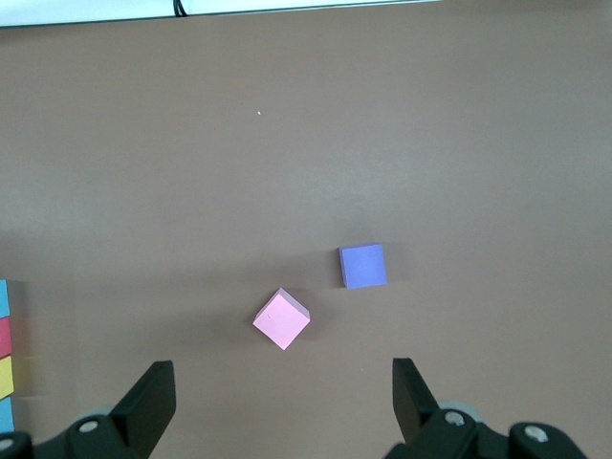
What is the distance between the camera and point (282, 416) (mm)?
Depth: 609 millimeters.
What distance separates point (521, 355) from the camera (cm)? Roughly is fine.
Looks like 61 centimeters.
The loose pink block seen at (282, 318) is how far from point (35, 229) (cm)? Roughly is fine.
Straight line: 43 centimeters.
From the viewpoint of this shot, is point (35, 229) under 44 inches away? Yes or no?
Yes
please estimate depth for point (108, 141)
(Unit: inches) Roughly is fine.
It's 23 inches away.
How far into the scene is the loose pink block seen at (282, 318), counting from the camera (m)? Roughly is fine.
0.55 meters from the camera.
